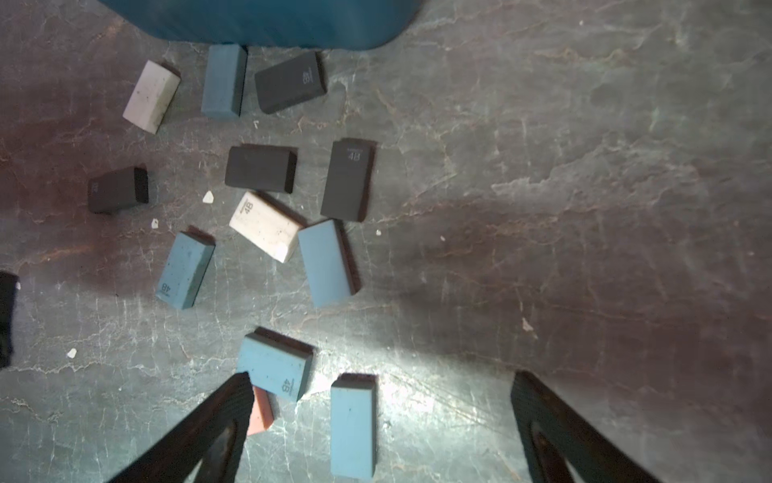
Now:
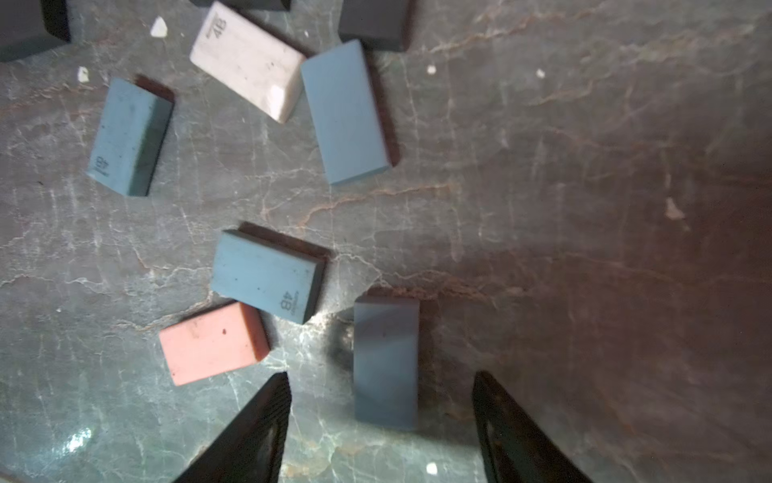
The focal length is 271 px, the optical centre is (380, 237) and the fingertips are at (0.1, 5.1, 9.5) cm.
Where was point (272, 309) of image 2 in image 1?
[276, 391]
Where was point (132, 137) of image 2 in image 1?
[188, 271]
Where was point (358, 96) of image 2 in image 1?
[332, 253]
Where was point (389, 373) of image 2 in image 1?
[354, 437]
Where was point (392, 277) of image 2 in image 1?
[357, 367]
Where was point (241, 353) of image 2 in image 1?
[254, 423]
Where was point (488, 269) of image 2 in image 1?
[418, 362]
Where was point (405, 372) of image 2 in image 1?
[365, 436]
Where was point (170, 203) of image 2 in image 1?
[208, 312]
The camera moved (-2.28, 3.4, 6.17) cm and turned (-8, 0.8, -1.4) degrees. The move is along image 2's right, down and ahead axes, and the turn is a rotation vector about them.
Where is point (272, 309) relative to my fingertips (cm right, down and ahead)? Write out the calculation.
Same point in image 1: (276, 391)
Lens distortion: small, but non-square pixels can throw off triangulation
Estimated depth ~ 11.0 cm
Right of the camera ~ -4.4 cm
Down from the camera ~ 2.7 cm
Offset = (right, down, depth) - fingertips = (-4.4, 2.7, 11.0) - (0.1, 5.1, 9.5) = (-4.5, -2.4, 1.5) cm
Would the fingertips close on that exact spot? no
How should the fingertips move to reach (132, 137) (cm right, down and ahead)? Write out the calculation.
Same point in image 1: (188, 271)
Lens distortion: small, but non-square pixels can throw off triangulation
Estimated depth ~ 11.8 cm
Right of the camera ~ -10.8 cm
Down from the camera ~ -4.1 cm
Offset = (right, down, depth) - fingertips = (-10.8, -4.1, 11.8) - (0.1, 5.1, 9.5) = (-10.9, -9.2, 2.3) cm
Would the fingertips close on that exact spot? no
